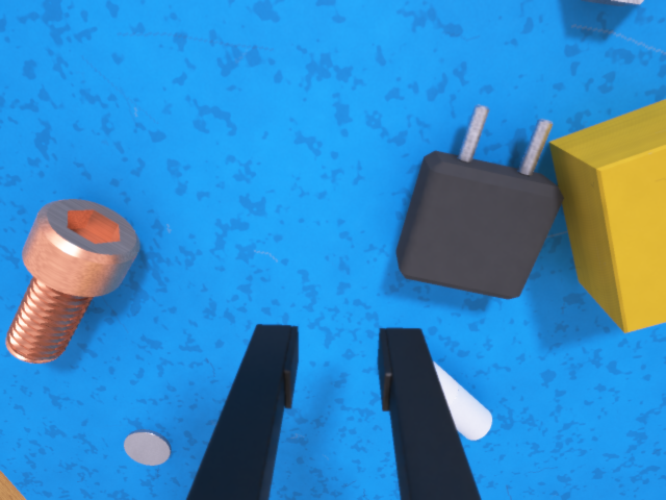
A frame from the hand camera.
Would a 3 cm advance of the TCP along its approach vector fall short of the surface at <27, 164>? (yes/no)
Yes
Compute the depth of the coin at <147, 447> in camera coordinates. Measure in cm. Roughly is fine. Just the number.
21
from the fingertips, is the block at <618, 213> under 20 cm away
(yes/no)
Yes
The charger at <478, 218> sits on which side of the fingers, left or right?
right
